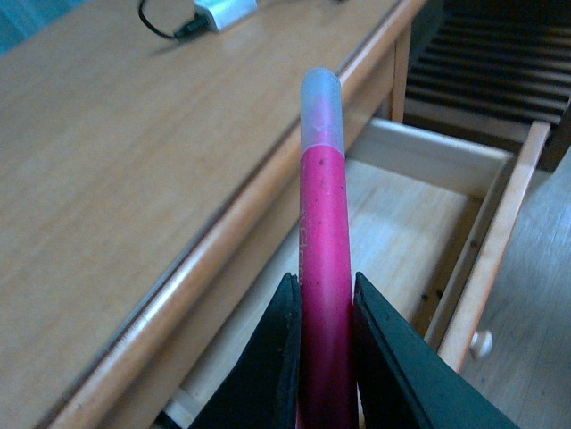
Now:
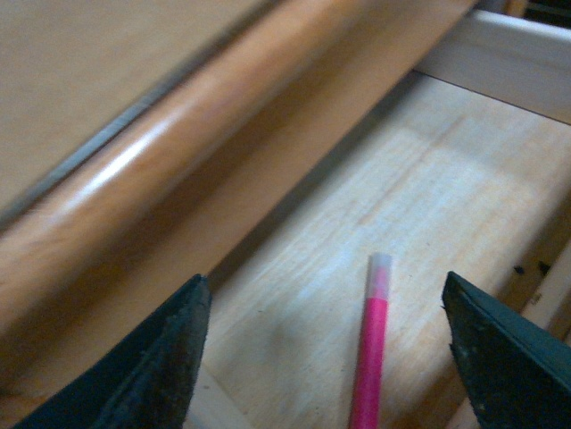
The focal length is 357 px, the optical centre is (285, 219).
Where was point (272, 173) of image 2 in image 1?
[249, 264]
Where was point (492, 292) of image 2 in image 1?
[408, 316]
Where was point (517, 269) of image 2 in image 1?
[423, 297]
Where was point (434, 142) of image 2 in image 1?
[358, 209]
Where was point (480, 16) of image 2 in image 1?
[376, 122]
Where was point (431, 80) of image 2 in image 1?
[351, 162]
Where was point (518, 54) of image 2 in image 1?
[403, 146]
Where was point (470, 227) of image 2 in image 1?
[390, 271]
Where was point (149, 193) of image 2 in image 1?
[192, 298]
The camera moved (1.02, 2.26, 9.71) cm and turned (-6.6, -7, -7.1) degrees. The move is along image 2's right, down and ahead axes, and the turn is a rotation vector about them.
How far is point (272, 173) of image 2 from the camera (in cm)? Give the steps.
Same point in image 1: (249, 264)
Lens distortion: small
Corrected for the turn = (249, 264) rotated by (6.6, 7, 7.1) degrees = (290, 221)
Shift in y = 221 − 173 = 48 px
Pixels from centre = 221 − 219 = 2 px
Depth = (focal length × move down − pixels from centre × move ahead) ÷ shift = (357 × 2.26 − 2 × 9.71) ÷ 48 = (806.82 − 19.42) ÷ 48 = 787.4 ÷ 48 = 16.4 cm
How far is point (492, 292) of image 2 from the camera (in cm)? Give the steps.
Same point in image 1: (408, 316)
Lens distortion: small
Corrected for the turn = (408, 316) rotated by (6.6, 7, 7.1) degrees = (444, 294)
Shift in x = 444 − 492 = -48 px
Pixels from centre = 444 − 285 = 159 px
Depth = (focal length × move right − pixels from centre × move ahead) ÷ shift = (357 × 1.02 − 159 × 9.71) ÷ (-48) = (364.14 − 1543.89) ÷ (-48) = -1179.75 ÷ (-48) = 24.6 cm
